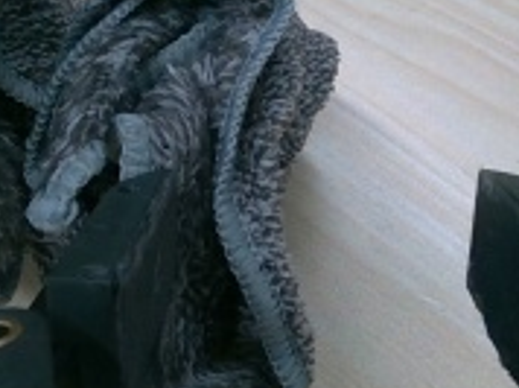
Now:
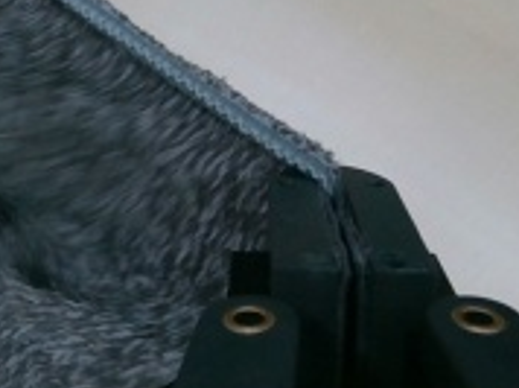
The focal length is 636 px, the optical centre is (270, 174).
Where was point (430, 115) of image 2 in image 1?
out of view
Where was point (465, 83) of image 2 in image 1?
out of view
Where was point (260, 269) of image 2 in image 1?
on the gripper
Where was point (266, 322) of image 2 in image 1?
on the gripper
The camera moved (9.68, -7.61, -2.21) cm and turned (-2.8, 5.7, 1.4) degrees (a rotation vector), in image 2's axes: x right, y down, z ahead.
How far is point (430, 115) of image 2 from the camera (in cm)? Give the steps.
Match in image 1: out of view, so can't triangulate
Depth by eye ≈ 26.0 cm
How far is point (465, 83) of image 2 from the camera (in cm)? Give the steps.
Match in image 1: out of view, so can't triangulate
Depth by eye ≈ 26.8 cm
